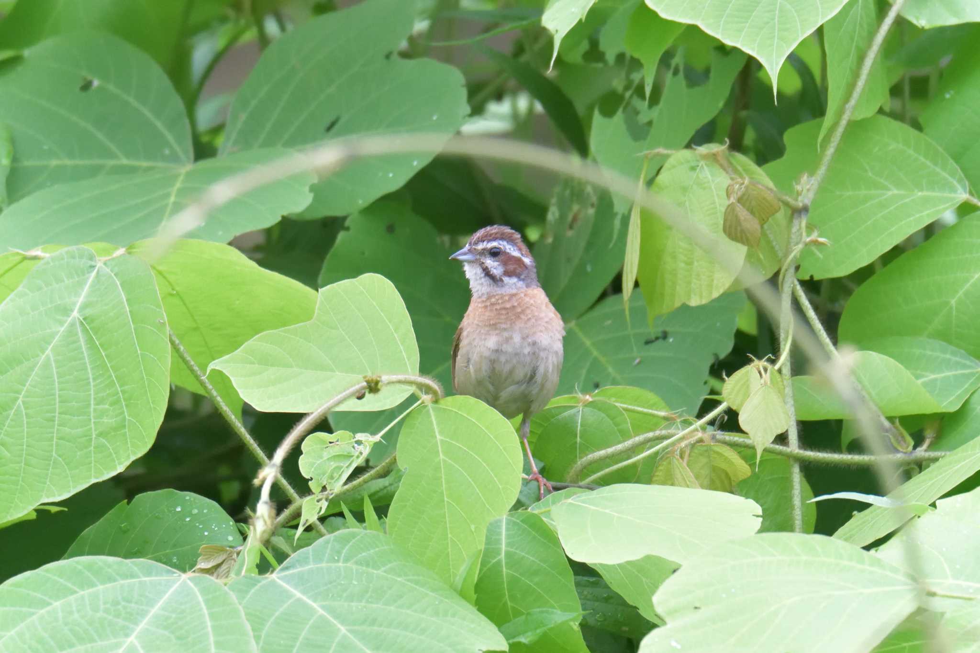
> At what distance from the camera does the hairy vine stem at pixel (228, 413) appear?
49.2 centimeters
